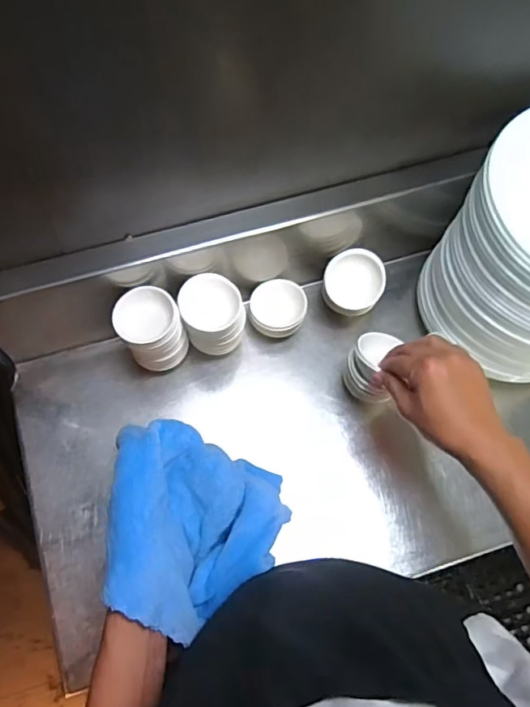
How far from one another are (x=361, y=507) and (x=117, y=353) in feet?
1.320

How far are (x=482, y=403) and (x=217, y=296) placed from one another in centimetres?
30.0

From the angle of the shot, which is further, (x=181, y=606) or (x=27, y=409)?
(x=27, y=409)

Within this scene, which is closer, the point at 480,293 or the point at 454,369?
the point at 454,369

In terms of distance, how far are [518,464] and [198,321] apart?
0.351 m

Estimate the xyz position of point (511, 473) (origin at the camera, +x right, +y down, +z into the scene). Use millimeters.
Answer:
(216, 107, 457)

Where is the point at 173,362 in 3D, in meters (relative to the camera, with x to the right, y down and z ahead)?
(-0.119, 0.012, 0.633)

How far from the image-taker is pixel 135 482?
421 millimetres

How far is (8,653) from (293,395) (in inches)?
41.74

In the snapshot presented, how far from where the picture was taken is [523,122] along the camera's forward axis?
60.6 cm

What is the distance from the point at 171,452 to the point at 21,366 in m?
0.291

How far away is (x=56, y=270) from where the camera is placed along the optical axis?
60.7 centimetres

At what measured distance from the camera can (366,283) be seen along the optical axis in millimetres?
652

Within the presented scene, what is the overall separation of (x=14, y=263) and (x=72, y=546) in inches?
13.33

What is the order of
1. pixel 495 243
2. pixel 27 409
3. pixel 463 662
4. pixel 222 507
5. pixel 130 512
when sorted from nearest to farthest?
pixel 463 662
pixel 130 512
pixel 222 507
pixel 495 243
pixel 27 409

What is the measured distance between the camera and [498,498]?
1.499ft

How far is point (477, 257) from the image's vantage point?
57.0cm

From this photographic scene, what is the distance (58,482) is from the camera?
0.578 m

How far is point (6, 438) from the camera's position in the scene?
0.616 meters

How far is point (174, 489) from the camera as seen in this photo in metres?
0.463

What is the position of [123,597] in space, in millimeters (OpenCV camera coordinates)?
(-114, 197, 383)

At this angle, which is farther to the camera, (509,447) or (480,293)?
(480,293)

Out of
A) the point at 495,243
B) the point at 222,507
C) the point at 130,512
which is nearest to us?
the point at 130,512
